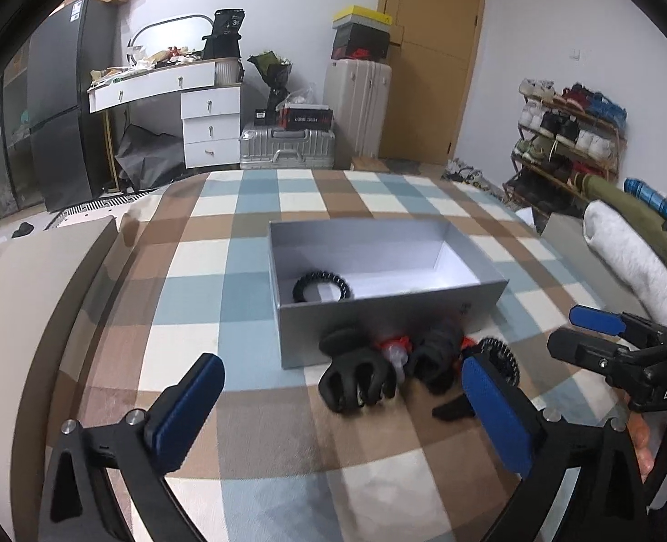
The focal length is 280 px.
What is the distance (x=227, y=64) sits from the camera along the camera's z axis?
1.119 meters

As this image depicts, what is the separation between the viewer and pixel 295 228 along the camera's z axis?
0.755 ft

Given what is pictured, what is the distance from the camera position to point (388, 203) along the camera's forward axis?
0.432 meters

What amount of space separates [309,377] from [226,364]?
0.204 ft

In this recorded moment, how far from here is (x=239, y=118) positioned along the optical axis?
4.348ft

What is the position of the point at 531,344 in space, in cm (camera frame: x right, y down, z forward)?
(20.2, 7.4, 22.8)

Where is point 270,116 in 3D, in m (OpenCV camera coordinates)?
(-0.329, -0.797, 1.261)

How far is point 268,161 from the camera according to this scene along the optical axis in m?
1.280

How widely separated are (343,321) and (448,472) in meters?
0.125

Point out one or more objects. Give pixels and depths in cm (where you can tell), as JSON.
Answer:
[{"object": "black coiled hair tie", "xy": [322, 286]}, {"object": "open grey rectangular cardboard box", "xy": [388, 315], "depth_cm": 17.9}]

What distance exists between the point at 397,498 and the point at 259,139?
1.392m

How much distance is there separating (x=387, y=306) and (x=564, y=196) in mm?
1712

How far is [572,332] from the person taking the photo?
112 millimetres

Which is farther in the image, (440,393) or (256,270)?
(256,270)

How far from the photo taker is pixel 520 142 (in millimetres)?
1252

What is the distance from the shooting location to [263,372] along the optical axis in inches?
7.34

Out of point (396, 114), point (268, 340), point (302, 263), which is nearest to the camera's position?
point (268, 340)
